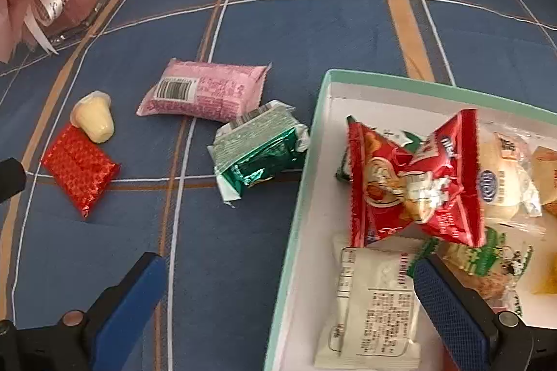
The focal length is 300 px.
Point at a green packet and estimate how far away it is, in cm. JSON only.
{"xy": [262, 143], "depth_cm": 18.1}
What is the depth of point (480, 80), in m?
0.24
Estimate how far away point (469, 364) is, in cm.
5.7
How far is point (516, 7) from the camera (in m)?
0.29
